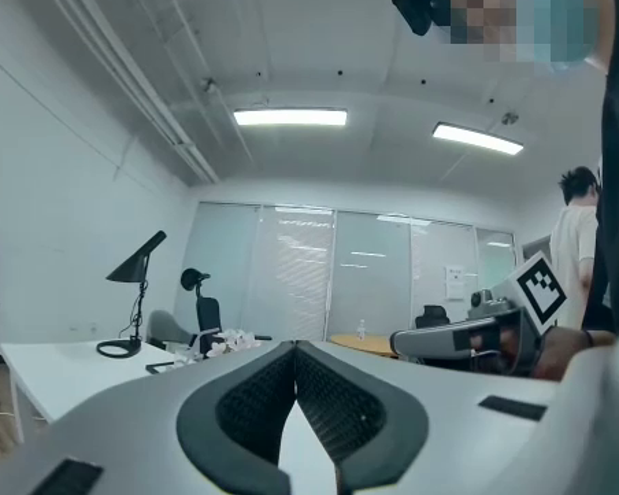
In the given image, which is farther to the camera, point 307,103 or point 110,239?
point 307,103

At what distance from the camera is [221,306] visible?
265.2 cm

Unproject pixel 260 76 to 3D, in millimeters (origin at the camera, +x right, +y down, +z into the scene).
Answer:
(-600, -2277, 2204)

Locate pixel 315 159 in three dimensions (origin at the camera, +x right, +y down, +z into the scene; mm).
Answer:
(114, -1408, 3162)

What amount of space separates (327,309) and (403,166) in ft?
8.150

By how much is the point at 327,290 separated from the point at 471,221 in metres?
2.501

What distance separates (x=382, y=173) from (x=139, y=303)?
3321 mm

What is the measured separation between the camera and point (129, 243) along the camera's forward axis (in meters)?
1.950

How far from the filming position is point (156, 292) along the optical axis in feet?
7.977

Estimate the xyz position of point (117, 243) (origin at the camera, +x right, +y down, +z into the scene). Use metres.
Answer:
(-2.156, -0.033, 1.768)

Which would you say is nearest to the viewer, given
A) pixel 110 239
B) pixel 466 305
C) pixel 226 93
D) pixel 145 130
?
pixel 110 239

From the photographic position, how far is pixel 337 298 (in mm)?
2631

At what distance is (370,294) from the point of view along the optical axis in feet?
8.617

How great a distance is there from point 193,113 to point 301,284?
2.978m

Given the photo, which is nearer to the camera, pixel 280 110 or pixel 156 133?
pixel 280 110

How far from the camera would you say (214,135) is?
8.839 ft

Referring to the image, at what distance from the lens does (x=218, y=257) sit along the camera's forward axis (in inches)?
111.46

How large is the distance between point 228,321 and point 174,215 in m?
1.807

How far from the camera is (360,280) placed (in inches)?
105.31

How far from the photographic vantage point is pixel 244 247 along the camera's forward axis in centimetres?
285.8

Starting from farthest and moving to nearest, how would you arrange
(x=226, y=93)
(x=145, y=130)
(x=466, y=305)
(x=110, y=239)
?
1. (x=466, y=305)
2. (x=226, y=93)
3. (x=145, y=130)
4. (x=110, y=239)

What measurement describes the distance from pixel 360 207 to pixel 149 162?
3004mm
